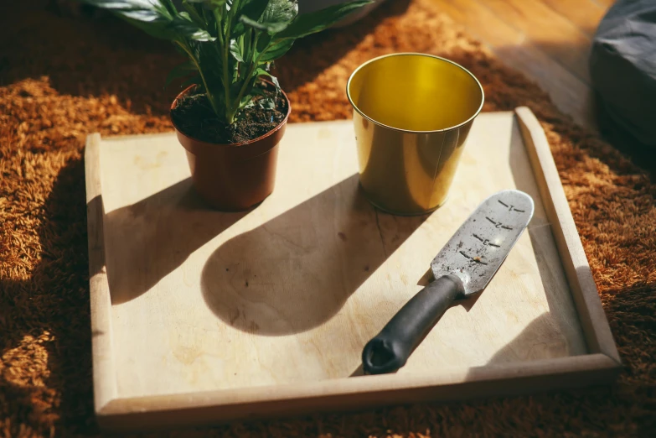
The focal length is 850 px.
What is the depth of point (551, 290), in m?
0.88
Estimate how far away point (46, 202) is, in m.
0.97
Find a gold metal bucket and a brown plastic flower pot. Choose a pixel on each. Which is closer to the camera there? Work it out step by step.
Gold metal bucket: at (411, 128), depth ≈ 100.2 cm
Brown plastic flower pot: at (233, 166), depth ≈ 88.2 cm
Depths: 88.2 < 100.2
Closer to the camera: brown plastic flower pot
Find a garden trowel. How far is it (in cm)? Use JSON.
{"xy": [452, 277], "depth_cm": 84.5}
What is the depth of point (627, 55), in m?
1.07
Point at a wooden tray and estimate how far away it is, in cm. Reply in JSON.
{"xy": [324, 284], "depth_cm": 87.6}
